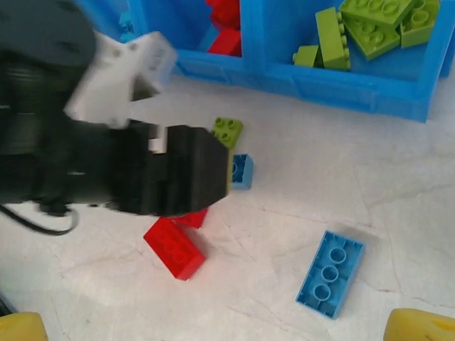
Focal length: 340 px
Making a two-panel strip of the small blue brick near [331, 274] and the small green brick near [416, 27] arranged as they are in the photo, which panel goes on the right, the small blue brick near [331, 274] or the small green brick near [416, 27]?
The small green brick
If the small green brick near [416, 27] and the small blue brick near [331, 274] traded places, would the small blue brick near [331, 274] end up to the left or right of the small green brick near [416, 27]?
Right
